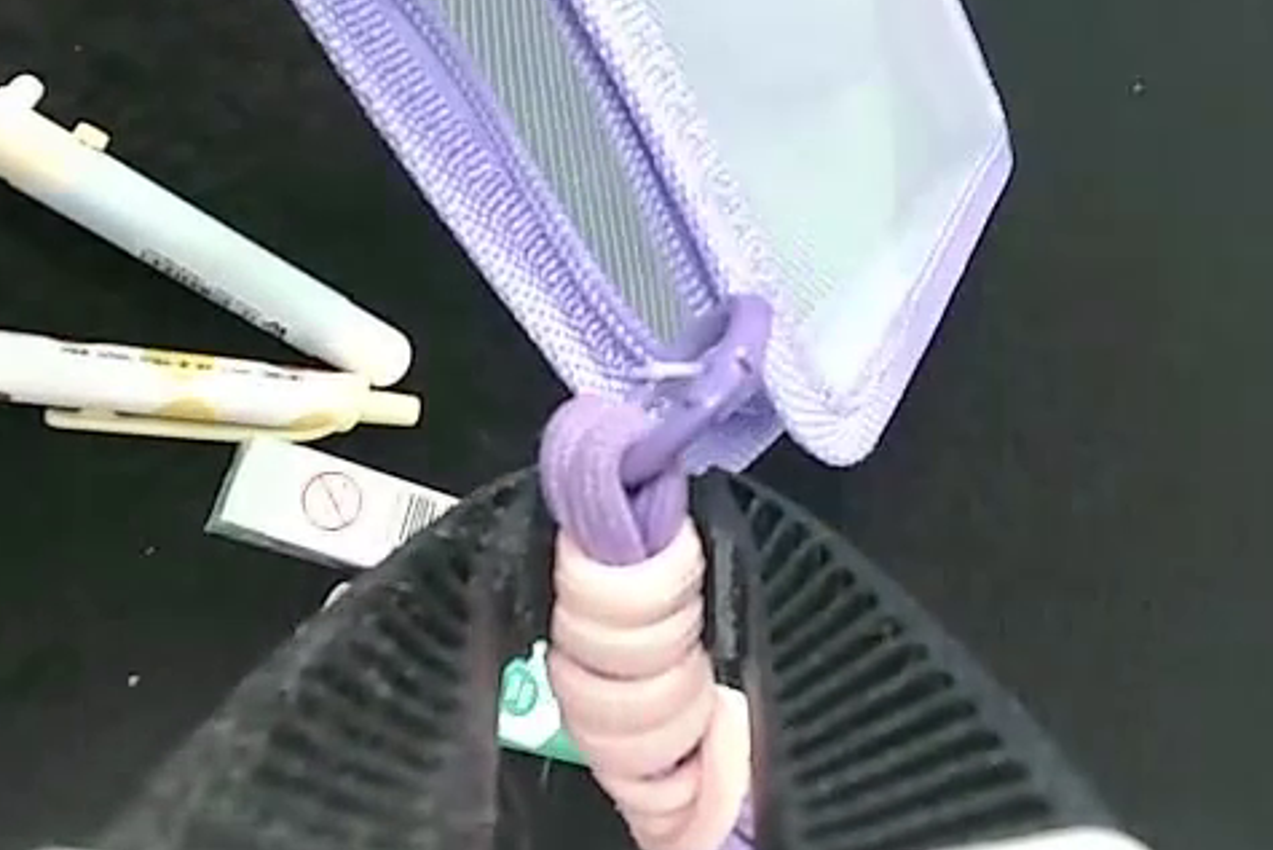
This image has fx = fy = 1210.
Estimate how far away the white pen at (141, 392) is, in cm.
20.4
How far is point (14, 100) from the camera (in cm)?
20.4
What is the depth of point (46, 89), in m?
0.208
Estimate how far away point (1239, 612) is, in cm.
31.0
